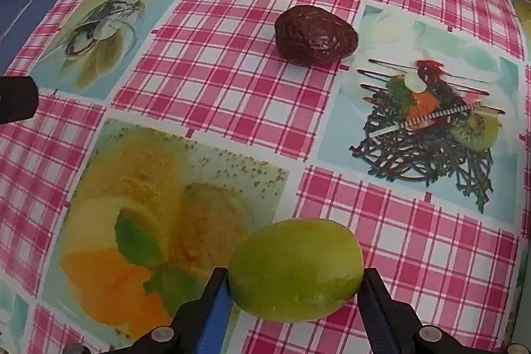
Q1. In the real world, how wide is the green fruit at pixel 298,269?
A1. 0.048 m

Q2. What's the camera's distance to the green fruit at pixel 298,269?
A2. 0.100 m

